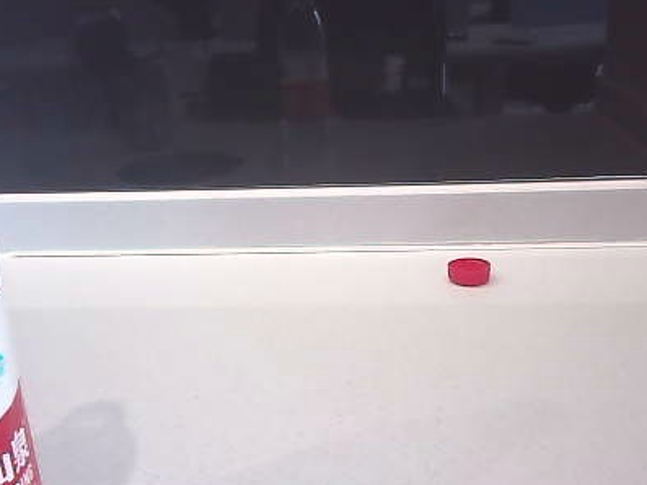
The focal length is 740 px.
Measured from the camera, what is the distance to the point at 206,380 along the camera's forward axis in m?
0.452

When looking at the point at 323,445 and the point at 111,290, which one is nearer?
the point at 323,445

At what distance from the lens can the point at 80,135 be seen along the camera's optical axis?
2.220 feet

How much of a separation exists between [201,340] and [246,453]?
0.149 metres

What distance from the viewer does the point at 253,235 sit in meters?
0.669

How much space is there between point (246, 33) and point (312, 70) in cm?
6.3

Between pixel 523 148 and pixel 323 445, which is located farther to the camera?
pixel 523 148

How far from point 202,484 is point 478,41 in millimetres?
443

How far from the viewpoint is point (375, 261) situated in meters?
0.649

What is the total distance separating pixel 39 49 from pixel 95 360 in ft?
1.019

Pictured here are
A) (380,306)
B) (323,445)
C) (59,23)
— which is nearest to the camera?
(323,445)

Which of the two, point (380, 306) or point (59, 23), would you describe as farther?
point (59, 23)

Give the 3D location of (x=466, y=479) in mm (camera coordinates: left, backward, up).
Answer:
(-67, -341, -110)

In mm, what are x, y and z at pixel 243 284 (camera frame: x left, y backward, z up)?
(66, -612, -34)

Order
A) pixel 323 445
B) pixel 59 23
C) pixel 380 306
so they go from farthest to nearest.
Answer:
pixel 59 23, pixel 380 306, pixel 323 445

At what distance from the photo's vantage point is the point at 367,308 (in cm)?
54.8

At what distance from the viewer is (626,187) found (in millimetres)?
639

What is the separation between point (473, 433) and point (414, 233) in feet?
0.991

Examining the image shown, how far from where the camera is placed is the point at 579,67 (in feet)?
2.081

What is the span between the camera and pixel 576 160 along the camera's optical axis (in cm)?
65.8

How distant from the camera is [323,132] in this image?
2.176ft

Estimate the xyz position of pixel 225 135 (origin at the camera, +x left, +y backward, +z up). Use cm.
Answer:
(8.7, -66.9, 9.5)

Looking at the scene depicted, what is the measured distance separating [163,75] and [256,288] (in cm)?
21.0
